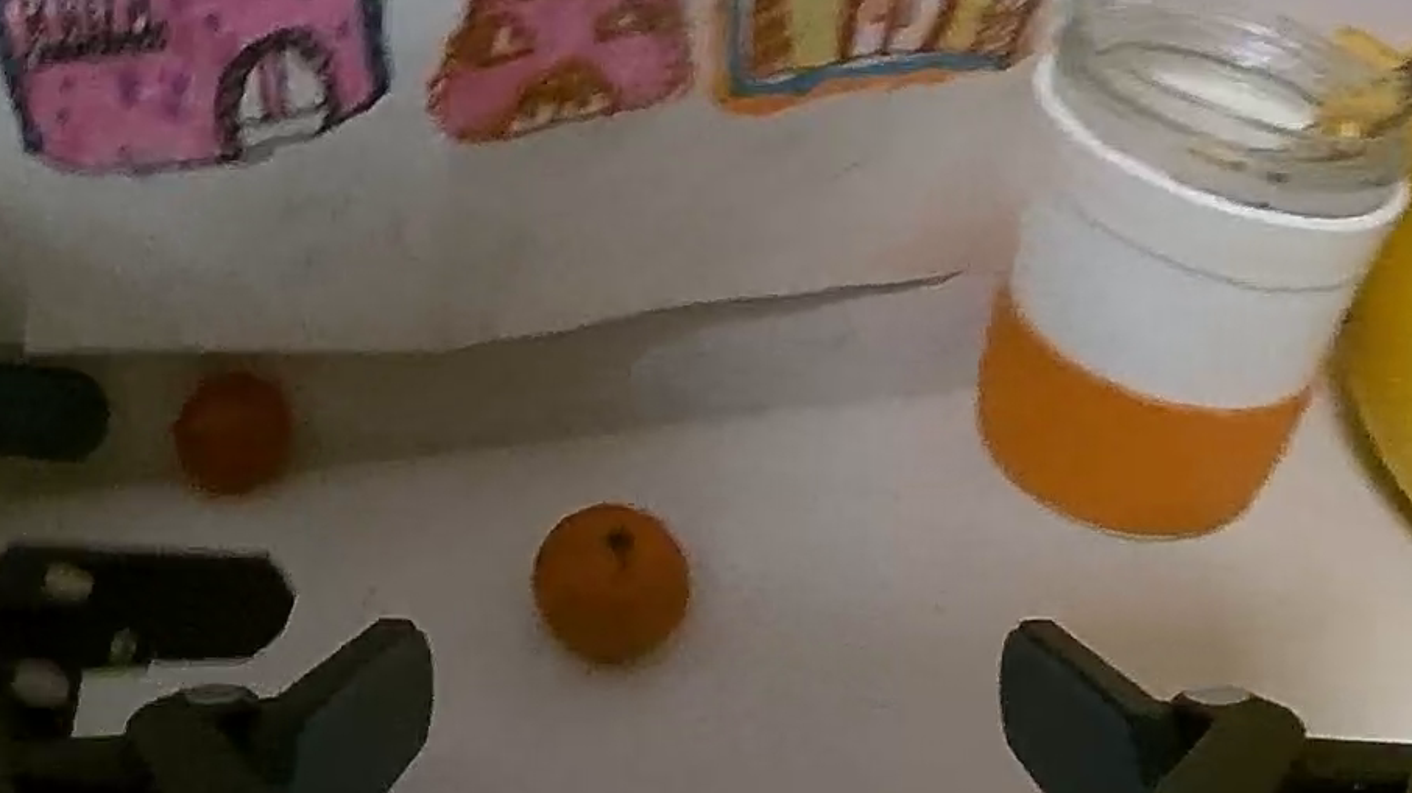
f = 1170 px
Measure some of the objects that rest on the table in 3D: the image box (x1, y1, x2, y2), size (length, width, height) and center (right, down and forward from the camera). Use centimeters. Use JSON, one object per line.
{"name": "small orange fruit", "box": [533, 505, 690, 665], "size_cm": [2.6, 2.1, 2.2], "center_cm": [-1.8, 3.7, 21.4]}

